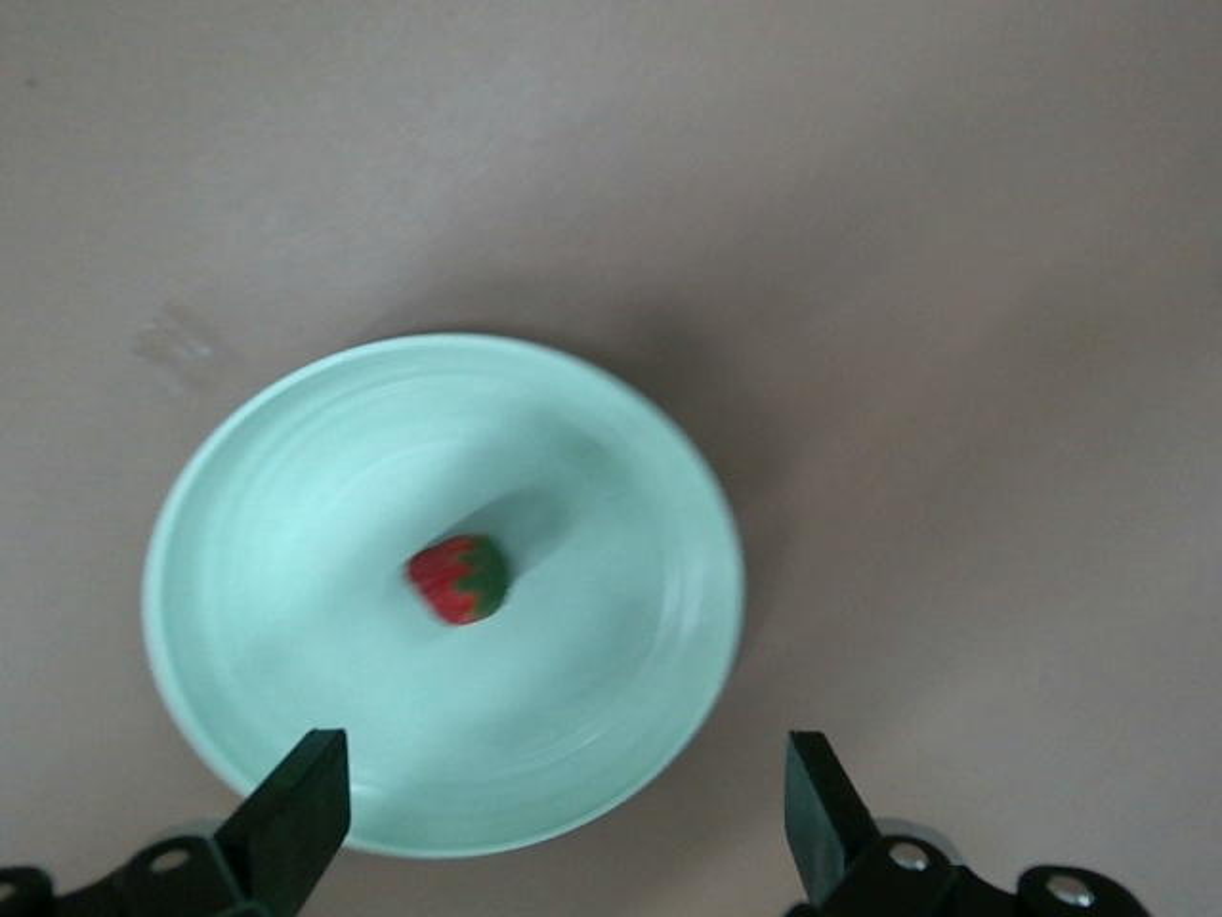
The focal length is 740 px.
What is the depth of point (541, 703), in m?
0.287
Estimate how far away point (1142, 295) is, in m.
0.286
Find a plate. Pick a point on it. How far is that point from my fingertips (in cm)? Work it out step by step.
Where the fingertips would meet: at (570, 746), depth ≈ 16.4 cm
Plate: at (650, 554), depth ≈ 27.5 cm
Forward = object depth - fingertip depth = 27.5 - 16.4 = 11.1 cm
Right of the fingertips ≈ 2.3 cm
Down from the fingertips ≈ -3.0 cm
Straight-line distance = √(forward² + right² + down²) = √(11.1² + 2.3² + (-3.0)²) = 11.7 cm
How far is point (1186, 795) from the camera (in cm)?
36.5
